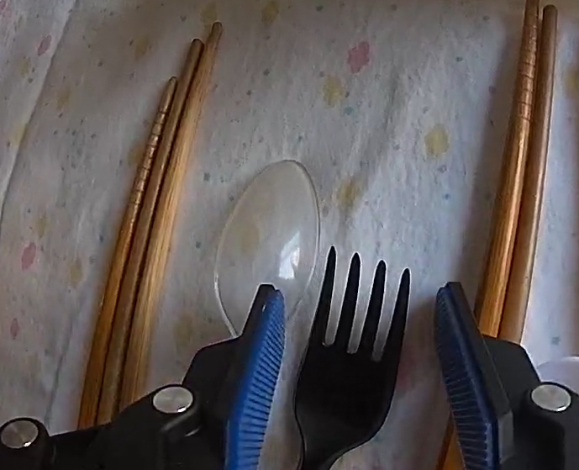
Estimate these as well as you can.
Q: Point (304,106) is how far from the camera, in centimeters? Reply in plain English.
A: I'd estimate 14.8 cm.
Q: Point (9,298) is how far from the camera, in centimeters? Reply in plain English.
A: I'd estimate 18.7 cm.
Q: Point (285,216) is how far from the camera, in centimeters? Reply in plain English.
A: I'd estimate 14.7 cm.
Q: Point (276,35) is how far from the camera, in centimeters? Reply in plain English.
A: I'd estimate 15.5 cm.
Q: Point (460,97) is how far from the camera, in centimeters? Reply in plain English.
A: I'd estimate 13.1 cm.
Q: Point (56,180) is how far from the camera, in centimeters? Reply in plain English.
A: I'd estimate 18.4 cm.
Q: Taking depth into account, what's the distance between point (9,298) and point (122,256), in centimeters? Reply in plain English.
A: 6.7 cm
